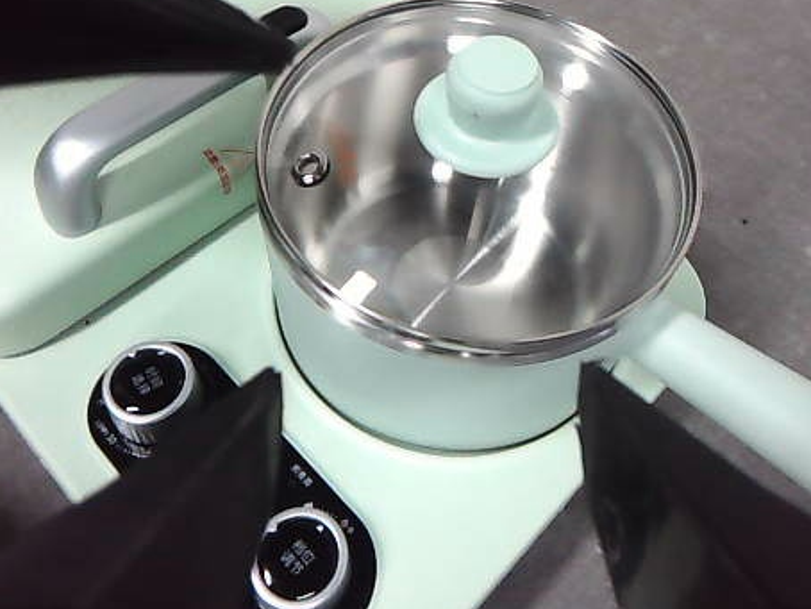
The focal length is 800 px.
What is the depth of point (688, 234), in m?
0.269
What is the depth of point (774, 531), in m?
0.076
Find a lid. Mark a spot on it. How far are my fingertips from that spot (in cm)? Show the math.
Where the fingertips would meet: at (435, 392), depth ~ 12.3 cm
Lid: at (547, 218), depth ~ 34.1 cm
Ahead = object depth - fingertip depth = 34.1 - 12.3 = 21.8 cm
Right of the fingertips ~ 4.9 cm
Down from the fingertips ~ -2.1 cm
Total distance = sqrt(ahead**2 + right**2 + down**2) = sqrt(21.8**2 + 4.9**2 + (-2.1)**2) = 22.4 cm
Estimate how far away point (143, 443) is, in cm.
29.9
